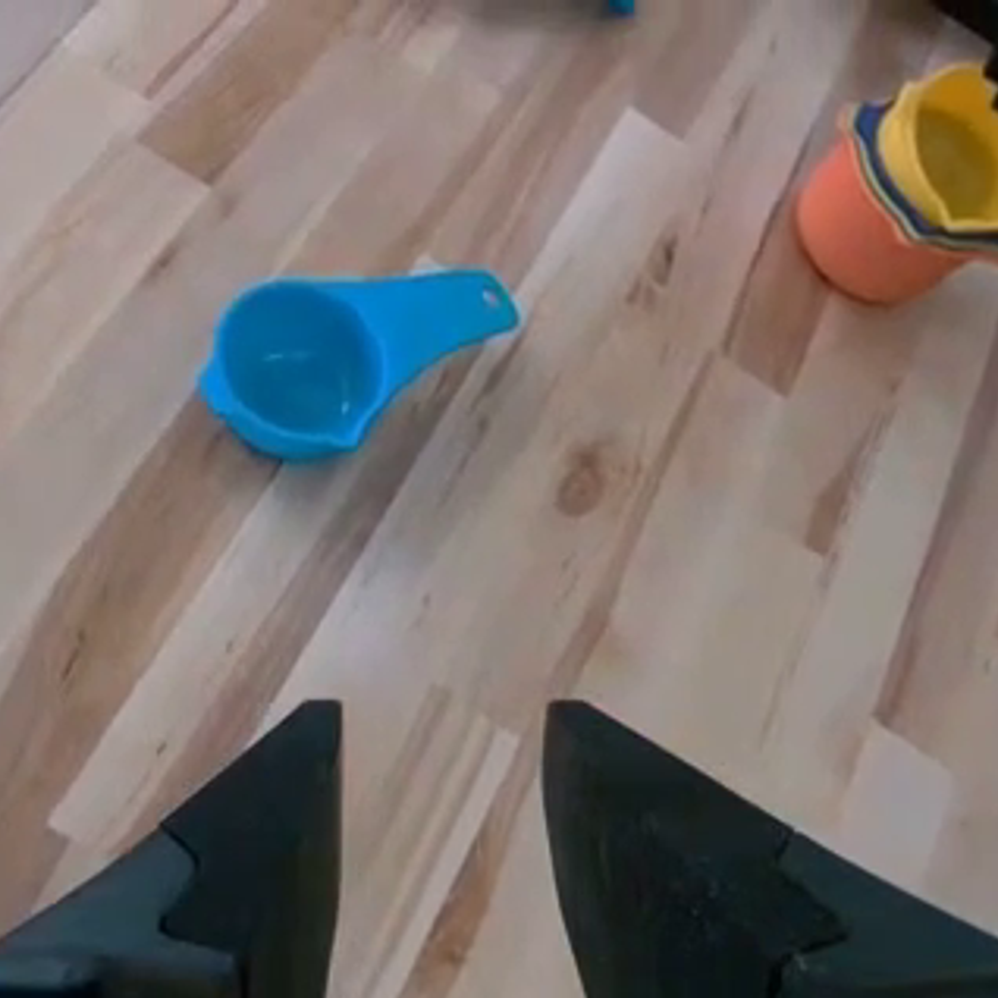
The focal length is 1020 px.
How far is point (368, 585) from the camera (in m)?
0.390
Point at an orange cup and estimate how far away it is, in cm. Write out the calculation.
Pixel: (883, 268)
Endpoints: (810, 176), (918, 293)
Apparent size = sqrt((918 - 810)**2 + (293 - 176)**2) = 159 px
Actual size ~ 7.6 cm
Distance = focal length * actual size / apparent size = 1020 * 7.6 / 159 = 48.8 cm
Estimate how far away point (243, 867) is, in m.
0.068
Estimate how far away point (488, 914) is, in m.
0.363
